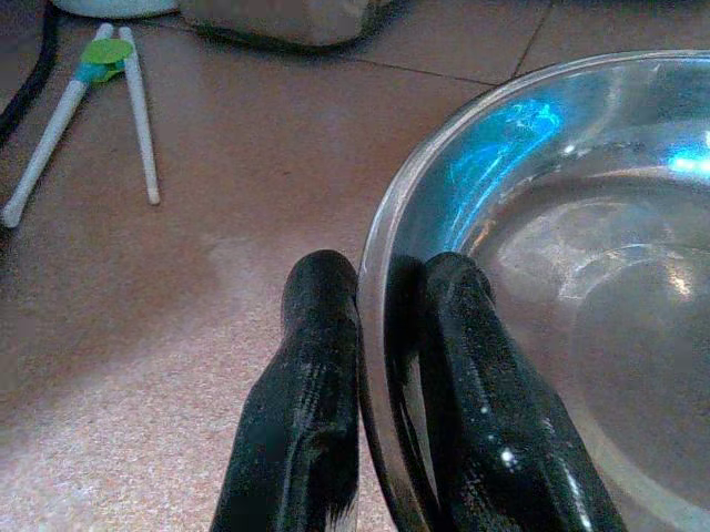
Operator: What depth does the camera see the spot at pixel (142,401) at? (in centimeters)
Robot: 12.7
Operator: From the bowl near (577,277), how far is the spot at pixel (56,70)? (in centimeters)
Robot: 27.6
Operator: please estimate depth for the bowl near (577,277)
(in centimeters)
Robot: 12.9
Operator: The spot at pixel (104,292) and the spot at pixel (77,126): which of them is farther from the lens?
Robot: spot at pixel (77,126)
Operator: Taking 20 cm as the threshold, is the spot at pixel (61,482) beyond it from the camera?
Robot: no
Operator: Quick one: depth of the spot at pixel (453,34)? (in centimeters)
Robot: 24.2
